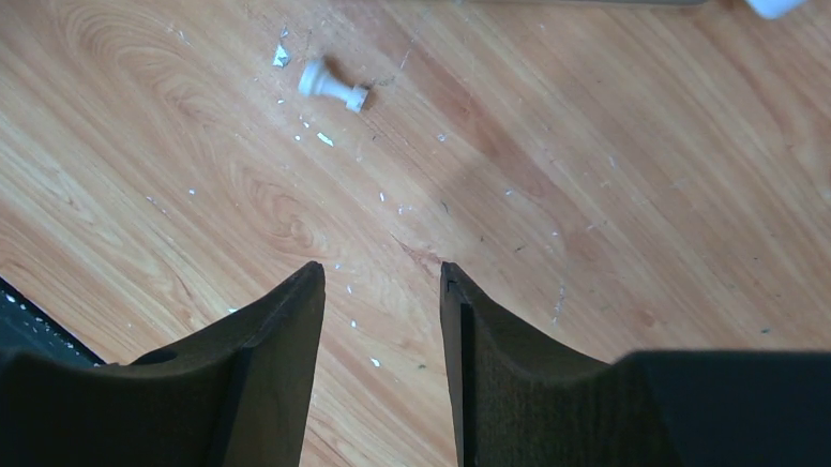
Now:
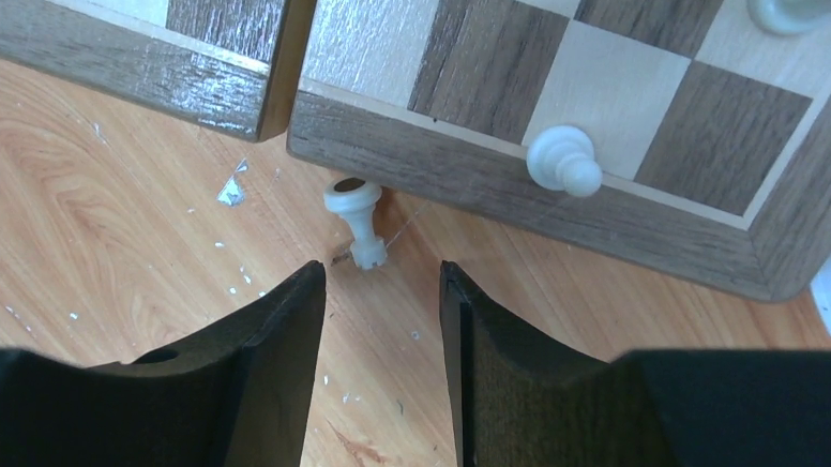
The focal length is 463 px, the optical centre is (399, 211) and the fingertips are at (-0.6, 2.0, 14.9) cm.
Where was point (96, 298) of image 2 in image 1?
[204, 172]
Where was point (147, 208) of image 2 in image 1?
[225, 86]
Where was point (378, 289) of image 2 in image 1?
[404, 105]
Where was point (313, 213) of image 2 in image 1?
[341, 55]
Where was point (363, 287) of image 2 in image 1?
[392, 106]
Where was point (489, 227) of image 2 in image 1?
[463, 14]
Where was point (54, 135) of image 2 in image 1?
[155, 49]
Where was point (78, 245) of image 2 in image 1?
[185, 132]
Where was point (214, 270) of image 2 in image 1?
[282, 124]
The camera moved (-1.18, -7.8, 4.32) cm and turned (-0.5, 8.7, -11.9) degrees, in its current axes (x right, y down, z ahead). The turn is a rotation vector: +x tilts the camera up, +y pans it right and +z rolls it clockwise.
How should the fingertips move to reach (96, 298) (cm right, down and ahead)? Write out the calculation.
In image 1: (204, 172)
Lens distortion: small
With the camera's turn undone = (204, 172) rotated by (0.5, -8.7, 11.9) degrees = (129, 114)
Disparity in y = 114 - 298 = -184 px
Pixels from centre = 114 - 211 = -97 px
Depth = (focal length * move down - pixels from centre * move ahead) / disparity = (463 * (-7.8) - (-97) * 4.32) / (-184) = (-3611.4 - (-419.04)) / (-184) = -3192.36 / (-184) = 17.3 cm
Right of the camera = (x - centre x) * depth / focal length = (96 - 399) * 17.3 / 463 = -11.3 cm
Down from the camera = (y - centre y) * depth / focal length = (298 - 211) * 17.3 / 463 = 3.3 cm
From the fingertips = (right, down, depth) - fingertips = (-11.3, 3.3, 17.3) - (-0.6, 2.0, 14.9) = (-10.7, 1.3, 2.4) cm
Between the fingers? no
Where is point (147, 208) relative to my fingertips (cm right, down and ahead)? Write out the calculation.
In image 1: (225, 86)
Lens distortion: small
With the camera's turn undone = (225, 86) rotated by (0.5, -8.7, 11.9) degrees = (172, 30)
Disparity in y = 30 - 208 = -178 px
Pixels from centre = 30 - 211 = -181 px
Depth = (focal length * move down - pixels from centre * move ahead) / disparity = (463 * (-7.8) - (-181) * 4.32) / (-178) = (-3611.4 - (-781.92)) / (-178) = -2829.48 / (-178) = 15.9 cm
Right of the camera = (x - centre x) * depth / focal length = (147 - 399) * 15.9 / 463 = -8.7 cm
Down from the camera = (y - centre y) * depth / focal length = (208 - 211) * 15.9 / 463 = -0.1 cm
From the fingertips = (right, down, depth) - fingertips = (-8.7, -0.1, 15.9) - (-0.6, 2.0, 14.9) = (-8.1, -2.1, 1.0) cm
Between the fingers? no
